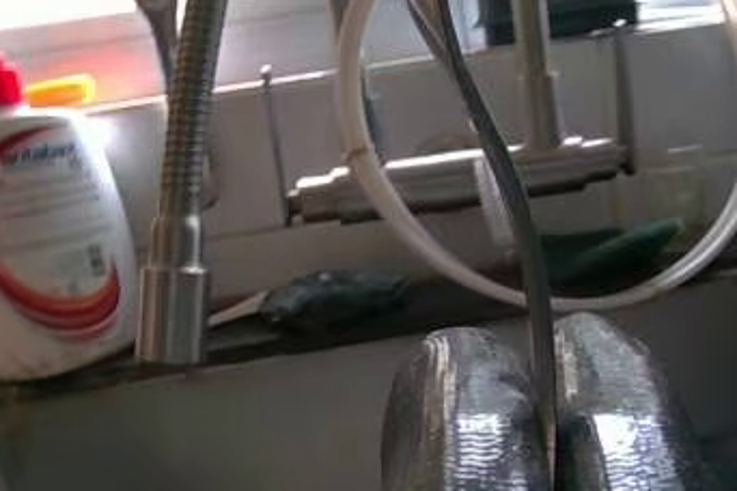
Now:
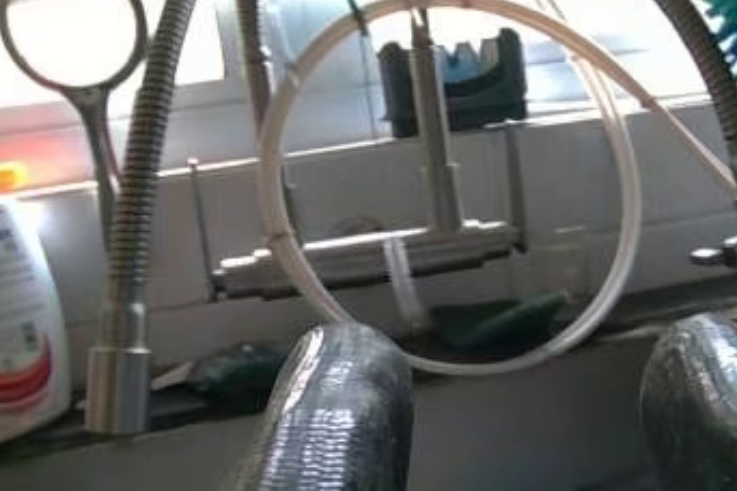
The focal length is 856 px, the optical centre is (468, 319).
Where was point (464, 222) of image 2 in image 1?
[564, 139]
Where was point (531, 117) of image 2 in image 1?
[642, 23]
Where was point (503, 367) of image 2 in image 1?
[605, 302]
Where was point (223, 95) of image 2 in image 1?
[302, 3]
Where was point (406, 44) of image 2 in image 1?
out of view
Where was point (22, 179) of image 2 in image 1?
[91, 94]
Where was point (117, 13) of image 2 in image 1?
out of view
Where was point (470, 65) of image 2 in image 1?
out of view
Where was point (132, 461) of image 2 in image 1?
[202, 395]
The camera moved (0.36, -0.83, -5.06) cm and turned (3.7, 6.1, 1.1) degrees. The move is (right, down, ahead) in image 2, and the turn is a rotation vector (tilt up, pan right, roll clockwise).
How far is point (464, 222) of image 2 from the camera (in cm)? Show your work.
Match in image 1: (564, 139)
Lens distortion: small
Corrected for the turn = (564, 139) rotated by (-3.7, -6.1, -1.1) degrees = (469, 196)
Shift in y = 196 - 222 = -26 px
Pixels from centre = 196 - 319 = -123 px
Depth = (focal length × move down - pixels from centre × move ahead) / shift = (856 × (-0.83) - (-123) × (-5.06)) / (-26) = (-710.48 - 622.38) / (-26) = -1332.86 / (-26) = 51.3 cm
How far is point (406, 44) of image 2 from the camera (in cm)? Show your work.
Match in image 1: out of view, so can't triangulate
Estimated depth ≈ 52.6 cm
